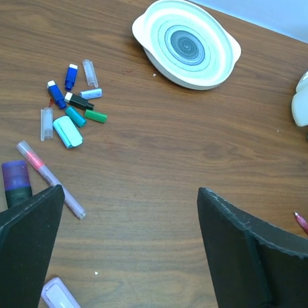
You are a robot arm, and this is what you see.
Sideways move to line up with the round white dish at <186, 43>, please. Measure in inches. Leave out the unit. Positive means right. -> 3.5
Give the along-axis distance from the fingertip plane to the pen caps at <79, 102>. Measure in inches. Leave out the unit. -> 8.1
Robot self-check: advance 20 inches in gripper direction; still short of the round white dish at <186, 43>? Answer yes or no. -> no
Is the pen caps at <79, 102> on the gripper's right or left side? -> left
